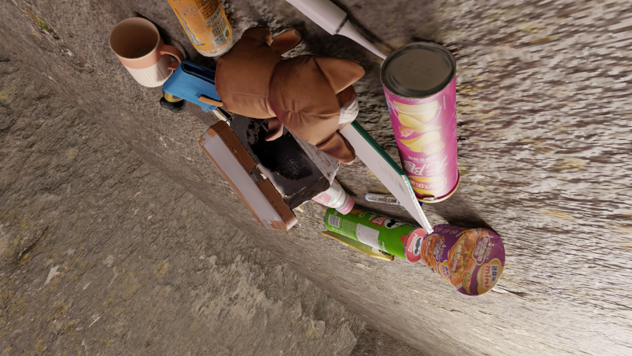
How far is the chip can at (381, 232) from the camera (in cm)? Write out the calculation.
Edge pixels: (324, 217), (421, 246)
Actual size across the line of sight ≈ 21.3 cm
Size in pixels = √((421 − 324)² + (246 − 217)²) = 101 px
Focal length ≈ 450 px
Distance = focal length × actual size ÷ size in pixels = 450 × 21.3 ÷ 101 = 94.9 cm
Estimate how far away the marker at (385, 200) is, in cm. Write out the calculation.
Edge pixels: (364, 196), (399, 201)
Actual size across the line of sight ≈ 6.5 cm
Size in pixels = √((399 − 364)² + (201 − 196)²) = 35 px
Distance = focal length × actual size ÷ size in pixels = 450 × 6.5 ÷ 35 = 83.6 cm
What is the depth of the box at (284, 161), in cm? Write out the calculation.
Edge pixels: (230, 124), (332, 183)
Actual size across the line of sight ≈ 20.6 cm
Size in pixels = √((332 − 230)² + (183 − 124)²) = 118 px
Distance = focal length × actual size ÷ size in pixels = 450 × 20.6 ÷ 118 = 78.6 cm
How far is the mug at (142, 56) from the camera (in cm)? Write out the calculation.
Edge pixels: (117, 24), (169, 77)
Actual size across the line of sight ≈ 13.3 cm
Size in pixels = √((169 − 117)² + (77 − 24)²) = 74 px
Distance = focal length × actual size ÷ size in pixels = 450 × 13.3 ÷ 74 = 80.9 cm
